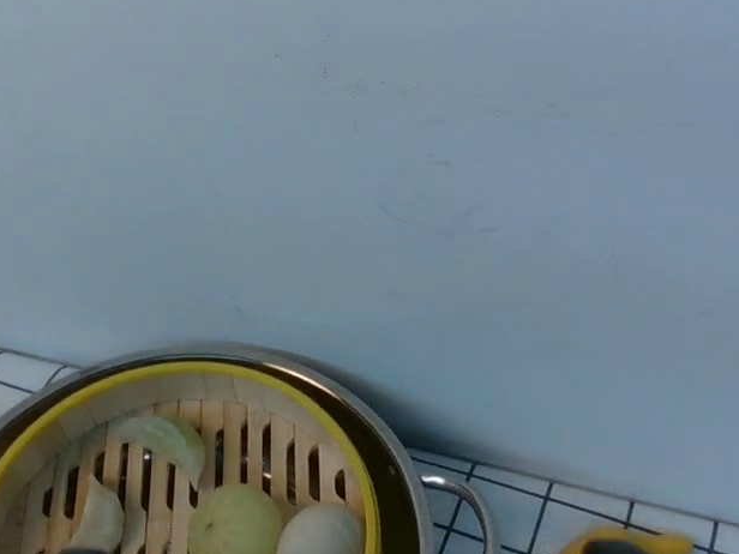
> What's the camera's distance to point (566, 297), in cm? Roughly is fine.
55cm
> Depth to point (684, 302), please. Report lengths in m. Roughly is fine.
0.53m
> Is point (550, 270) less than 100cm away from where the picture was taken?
Yes
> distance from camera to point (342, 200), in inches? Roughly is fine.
22in
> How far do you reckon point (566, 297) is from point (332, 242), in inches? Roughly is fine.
5in
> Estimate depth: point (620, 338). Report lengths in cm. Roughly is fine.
56cm
